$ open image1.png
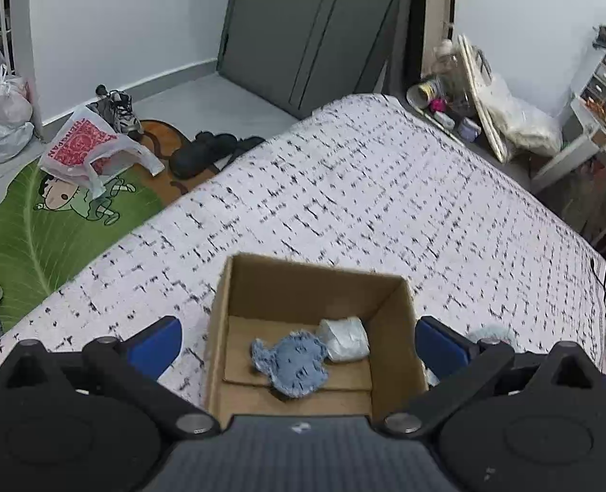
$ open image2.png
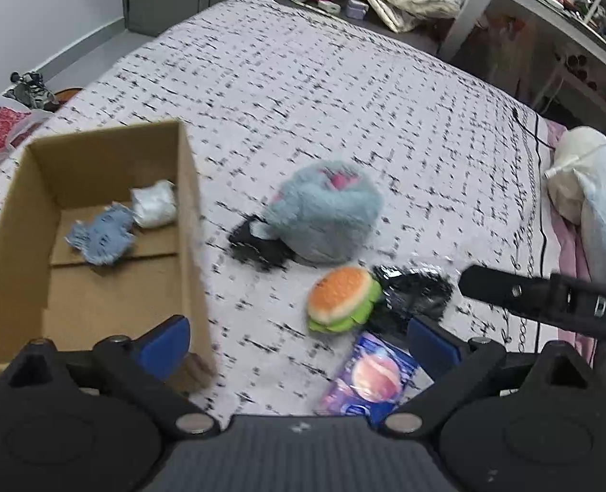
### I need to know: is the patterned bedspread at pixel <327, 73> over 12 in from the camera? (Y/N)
Y

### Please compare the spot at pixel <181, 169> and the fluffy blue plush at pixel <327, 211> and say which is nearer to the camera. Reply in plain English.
Between the spot at pixel <181, 169> and the fluffy blue plush at pixel <327, 211>, the one closer to the camera is the spot at pixel <181, 169>.

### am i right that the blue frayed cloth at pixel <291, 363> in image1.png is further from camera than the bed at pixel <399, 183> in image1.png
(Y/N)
N

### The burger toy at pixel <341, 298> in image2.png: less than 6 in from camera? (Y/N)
N

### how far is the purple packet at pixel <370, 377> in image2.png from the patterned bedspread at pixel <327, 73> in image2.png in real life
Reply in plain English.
The patterned bedspread at pixel <327, 73> in image2.png and the purple packet at pixel <370, 377> in image2.png sit about 16.9 in from each other.

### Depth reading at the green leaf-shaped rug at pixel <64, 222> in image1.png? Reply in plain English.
The range from the camera to the green leaf-shaped rug at pixel <64, 222> in image1.png is 32.0 in.

